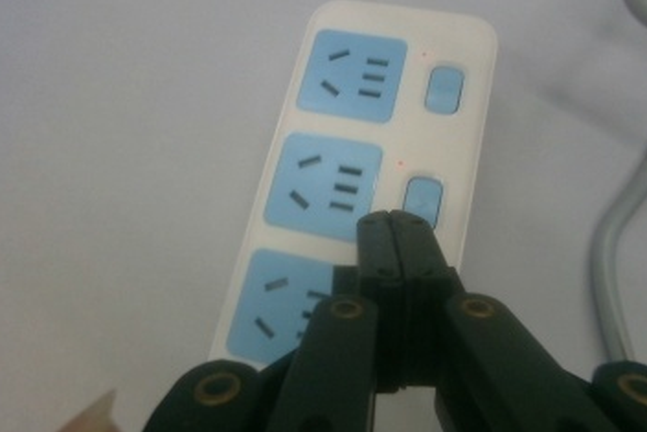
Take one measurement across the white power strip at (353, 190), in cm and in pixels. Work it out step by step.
Physical size ≈ 7.0 cm
Endpoints: (267, 165), (466, 224)
Size in the image = √((466 − 267)² + (224 − 165)²) = 208 px
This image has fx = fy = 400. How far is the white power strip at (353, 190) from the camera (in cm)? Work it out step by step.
Depth = focal length × physical size ÷ size in the image = 400 × 7.0 ÷ 208 = 13.5 cm
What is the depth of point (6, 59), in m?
0.193
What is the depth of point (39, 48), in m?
0.193
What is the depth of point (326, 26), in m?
0.150
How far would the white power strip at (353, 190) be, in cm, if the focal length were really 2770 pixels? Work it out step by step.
Depth = focal length × physical size ÷ size in the image = 2770 × 7.0 ÷ 208 = 93.2 cm
